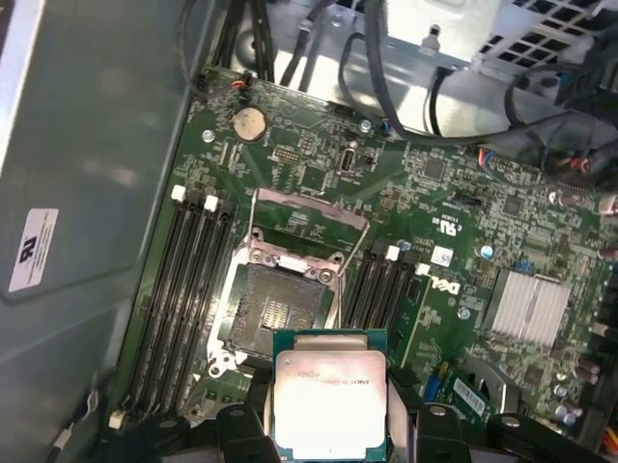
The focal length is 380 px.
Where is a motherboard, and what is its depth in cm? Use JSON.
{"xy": [484, 275], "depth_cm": 25.6}
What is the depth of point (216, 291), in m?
0.249
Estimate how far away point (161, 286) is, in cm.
24.6
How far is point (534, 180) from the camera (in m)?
0.254
